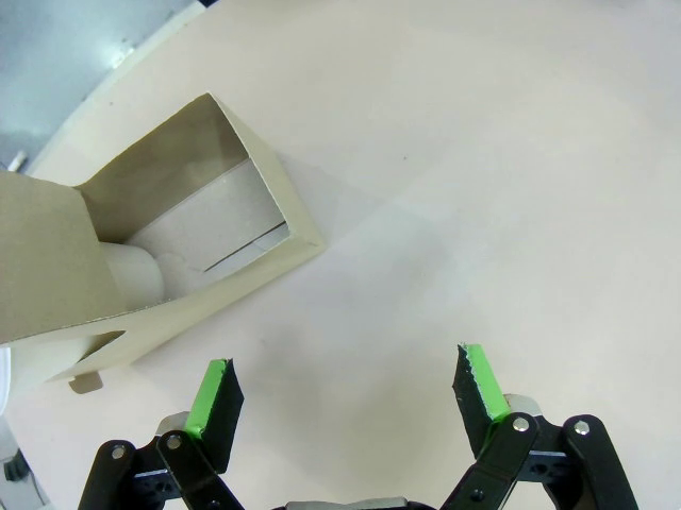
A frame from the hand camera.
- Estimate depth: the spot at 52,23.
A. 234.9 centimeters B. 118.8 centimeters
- B
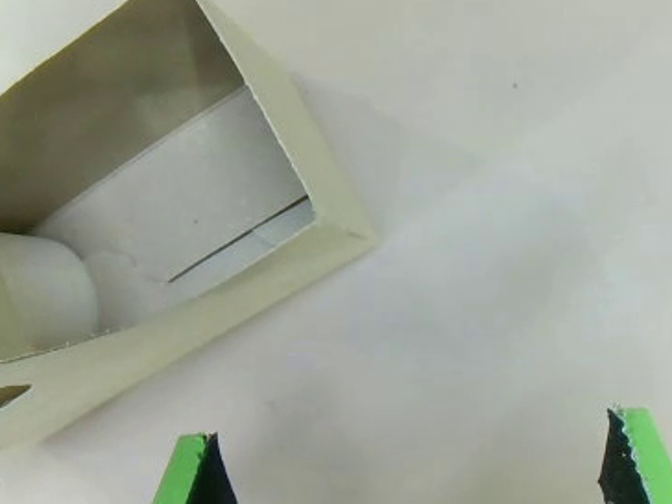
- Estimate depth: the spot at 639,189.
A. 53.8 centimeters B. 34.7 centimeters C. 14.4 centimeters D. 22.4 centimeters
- D
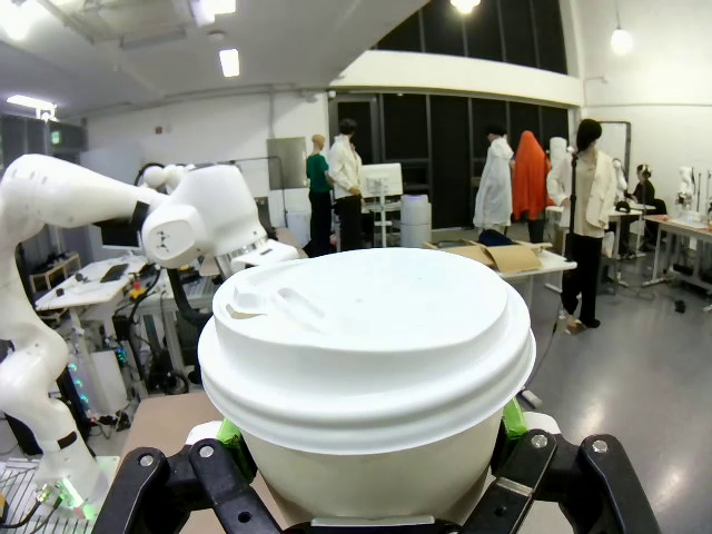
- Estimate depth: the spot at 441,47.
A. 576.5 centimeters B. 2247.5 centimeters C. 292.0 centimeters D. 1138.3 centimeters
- A
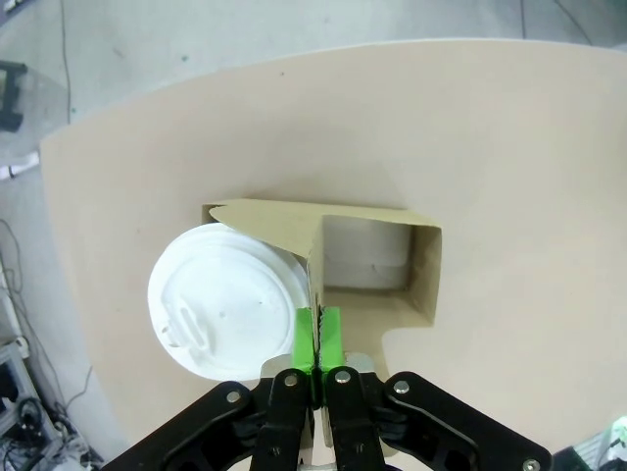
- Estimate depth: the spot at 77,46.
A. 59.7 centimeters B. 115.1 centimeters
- B
